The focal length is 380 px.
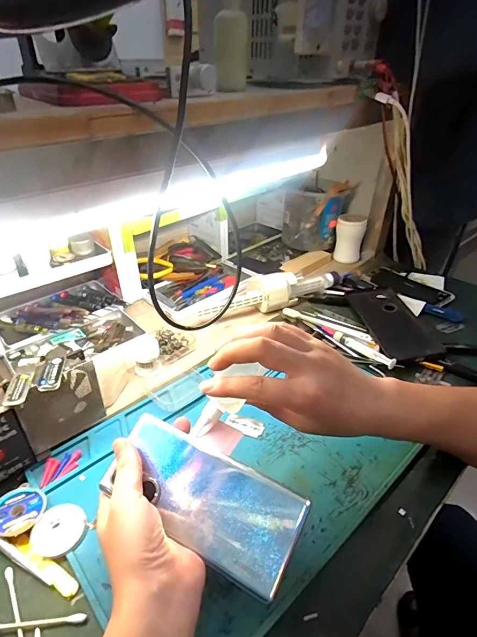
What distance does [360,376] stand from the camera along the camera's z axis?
1.083 feet

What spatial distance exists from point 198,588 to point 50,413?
21.3 centimetres

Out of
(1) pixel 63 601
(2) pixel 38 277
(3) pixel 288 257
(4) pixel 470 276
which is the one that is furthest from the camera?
(4) pixel 470 276

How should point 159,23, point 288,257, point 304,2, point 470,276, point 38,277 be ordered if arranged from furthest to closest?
point 470,276 → point 159,23 → point 288,257 → point 38,277 → point 304,2

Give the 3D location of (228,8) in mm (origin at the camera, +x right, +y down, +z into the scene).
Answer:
(-11, -317, 400)

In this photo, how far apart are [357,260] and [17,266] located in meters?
0.592

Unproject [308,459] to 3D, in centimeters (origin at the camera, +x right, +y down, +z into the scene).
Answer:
(6.9, 14.1, 37.2)

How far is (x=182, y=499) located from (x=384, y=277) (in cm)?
54.0

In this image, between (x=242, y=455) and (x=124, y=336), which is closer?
(x=242, y=455)

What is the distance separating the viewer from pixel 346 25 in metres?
0.478

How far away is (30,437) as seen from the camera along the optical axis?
35.0 cm

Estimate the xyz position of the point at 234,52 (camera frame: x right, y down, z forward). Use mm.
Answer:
(-5, -285, 418)

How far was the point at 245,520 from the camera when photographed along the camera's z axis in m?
0.269

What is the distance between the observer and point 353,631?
0.259m

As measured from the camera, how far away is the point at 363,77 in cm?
49.9

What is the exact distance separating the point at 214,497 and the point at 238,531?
2.9cm

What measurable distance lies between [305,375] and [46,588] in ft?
0.841

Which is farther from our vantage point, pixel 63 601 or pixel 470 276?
pixel 470 276

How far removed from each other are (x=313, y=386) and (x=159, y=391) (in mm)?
221

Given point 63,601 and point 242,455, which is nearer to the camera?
point 63,601

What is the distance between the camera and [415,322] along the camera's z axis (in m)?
0.548

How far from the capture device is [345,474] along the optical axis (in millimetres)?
359

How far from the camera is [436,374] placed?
0.479 meters
